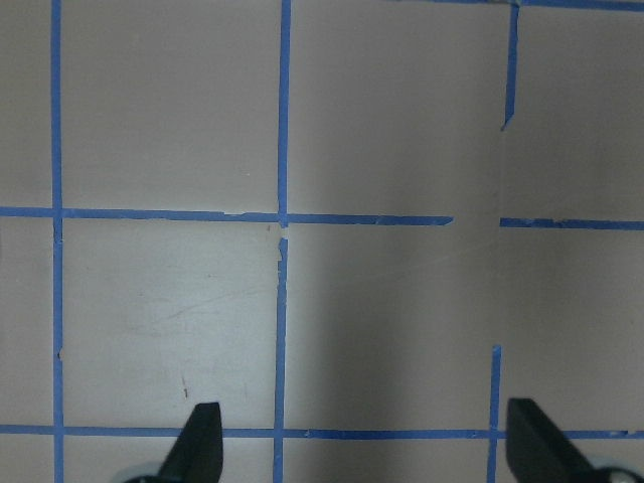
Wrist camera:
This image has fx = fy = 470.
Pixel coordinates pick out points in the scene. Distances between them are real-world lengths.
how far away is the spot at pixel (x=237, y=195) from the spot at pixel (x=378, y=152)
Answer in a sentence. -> The distance separating the spot at pixel (x=378, y=152) and the spot at pixel (x=237, y=195) is roughly 159 mm.
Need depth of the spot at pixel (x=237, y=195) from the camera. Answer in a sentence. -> The image puts the spot at pixel (x=237, y=195) at a depth of 503 mm.
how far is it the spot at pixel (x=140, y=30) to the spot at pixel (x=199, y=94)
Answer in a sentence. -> The estimated distance from the spot at pixel (x=199, y=94) to the spot at pixel (x=140, y=30) is 90 mm.
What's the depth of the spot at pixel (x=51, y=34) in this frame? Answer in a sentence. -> From where the picture was taken, the spot at pixel (x=51, y=34) is about 488 mm away.
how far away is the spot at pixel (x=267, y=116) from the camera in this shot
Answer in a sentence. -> In this image, the depth of the spot at pixel (x=267, y=116) is roughly 499 mm.
